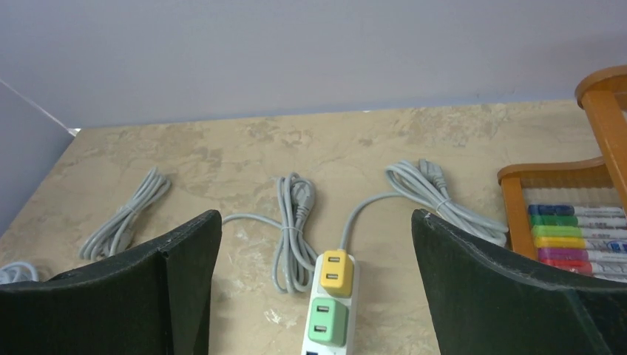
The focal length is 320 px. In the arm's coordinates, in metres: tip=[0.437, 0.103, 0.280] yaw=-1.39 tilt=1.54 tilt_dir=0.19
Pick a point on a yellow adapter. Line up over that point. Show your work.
Yellow adapter: pixel (336, 273)
Spot straight below the gripper: (386, 335)
Offset right in the image ≈ -0.035 m
Offset up in the image ≈ 0.046 m
Image right, in the arm's axes = (cos(yaw), sin(yaw)) = (cos(-1.39), sin(-1.39)) = (0.180, -0.984)
Image up, in the arm's axes = (-sin(yaw), cos(yaw)) = (0.984, 0.180)
Move = offset right × image right + offset up × image up = -0.035 × (0.180, -0.984) + 0.046 × (0.984, 0.180) = (0.039, 0.043) m
Goal = tip + move = (0.437, 0.103) + (0.039, 0.043) = (0.476, 0.146) m
Length of the move = √(0.039² + 0.043²) = 0.058 m
Already lined up (within 0.02 m)? 0.058 ≥ 0.02, so no
